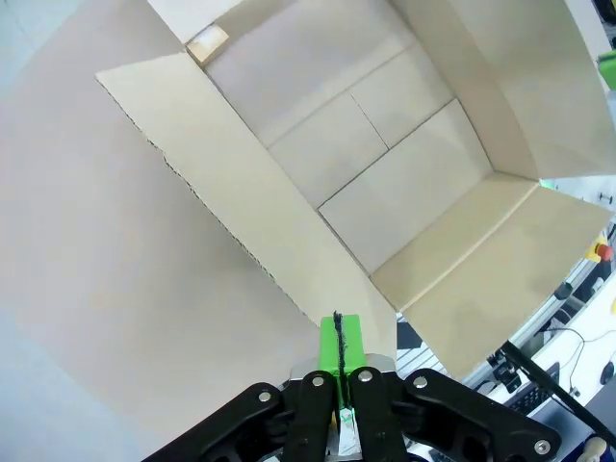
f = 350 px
**Question:** i need the depth for point (169, 91)
Measure in cm.
**Answer:** 22.6

**Question:** Need depth of point (347, 216) from the camera. Measure in cm.
**Answer:** 44.8

**Question:** Tell me the distance from the camera to point (322, 236). Measure in cm.
**Answer:** 33.3

**Question:** what depth is point (348, 359) at
Measure in cm.
**Answer:** 11.9

